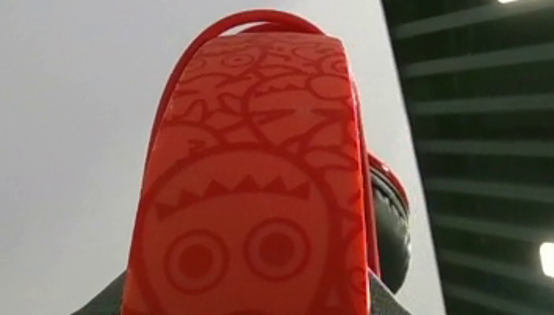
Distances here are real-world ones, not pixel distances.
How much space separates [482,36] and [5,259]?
192.0cm

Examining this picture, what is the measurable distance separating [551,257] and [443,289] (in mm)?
627

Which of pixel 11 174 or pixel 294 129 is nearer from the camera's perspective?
pixel 294 129

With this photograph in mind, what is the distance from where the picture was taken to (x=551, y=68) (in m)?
2.07

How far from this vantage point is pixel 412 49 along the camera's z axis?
252.6 cm

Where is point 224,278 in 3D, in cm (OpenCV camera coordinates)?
(-0.8, 1.7, 9.7)

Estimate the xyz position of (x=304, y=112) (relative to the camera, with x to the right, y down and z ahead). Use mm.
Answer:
(5, -7, 114)

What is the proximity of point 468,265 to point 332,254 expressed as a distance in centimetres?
262.4

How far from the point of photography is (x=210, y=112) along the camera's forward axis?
114 millimetres

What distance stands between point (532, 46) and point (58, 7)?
1.72 meters

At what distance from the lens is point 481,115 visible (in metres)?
2.37

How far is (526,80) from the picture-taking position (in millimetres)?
2167

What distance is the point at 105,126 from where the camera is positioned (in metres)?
0.72

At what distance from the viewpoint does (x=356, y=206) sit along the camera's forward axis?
104 millimetres

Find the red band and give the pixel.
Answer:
(248, 314)

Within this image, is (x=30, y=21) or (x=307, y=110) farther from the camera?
(x=30, y=21)

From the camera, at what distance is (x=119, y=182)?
72.9 cm

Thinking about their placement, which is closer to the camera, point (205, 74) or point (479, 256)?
point (205, 74)
